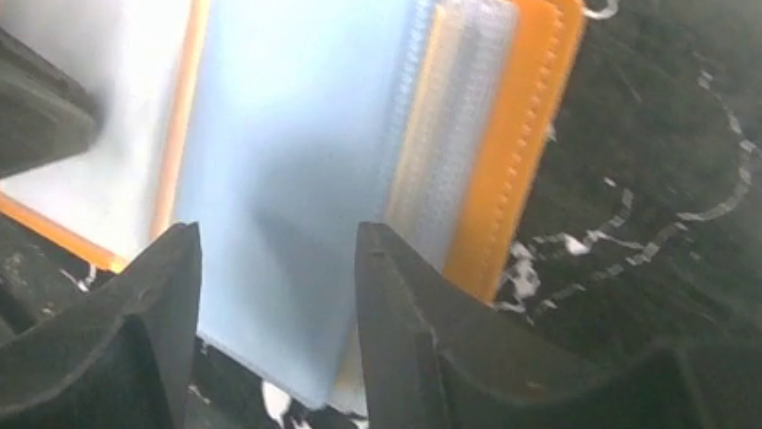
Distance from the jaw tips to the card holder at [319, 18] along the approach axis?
3.6 centimeters
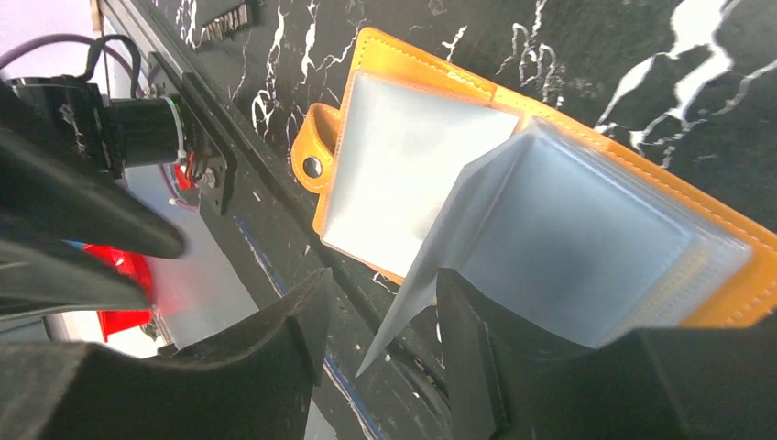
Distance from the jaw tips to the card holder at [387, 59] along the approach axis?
6.3 centimeters
